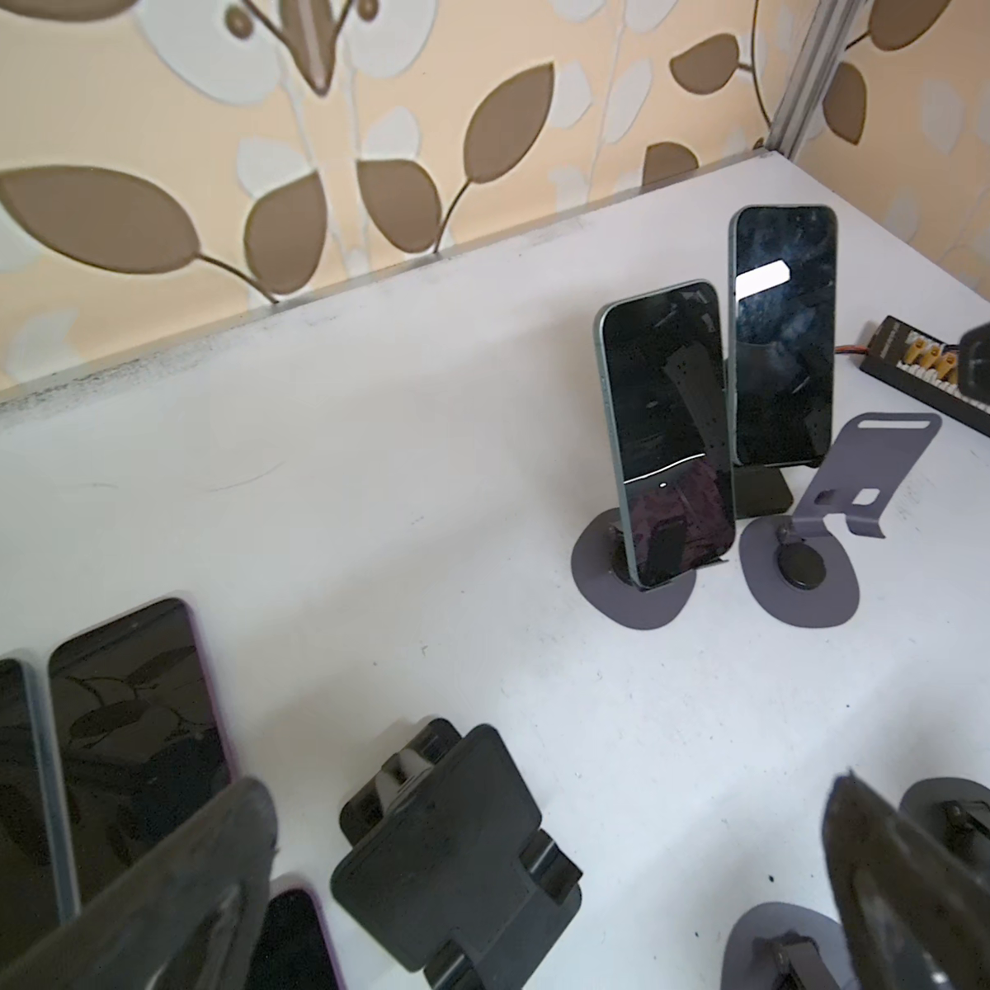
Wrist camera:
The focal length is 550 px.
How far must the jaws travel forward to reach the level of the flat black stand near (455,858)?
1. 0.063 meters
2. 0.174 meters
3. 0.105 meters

1

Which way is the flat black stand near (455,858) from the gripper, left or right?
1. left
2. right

1

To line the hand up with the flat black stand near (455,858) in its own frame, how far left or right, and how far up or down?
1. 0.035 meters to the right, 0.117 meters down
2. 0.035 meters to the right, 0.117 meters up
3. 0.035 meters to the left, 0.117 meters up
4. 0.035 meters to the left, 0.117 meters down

4

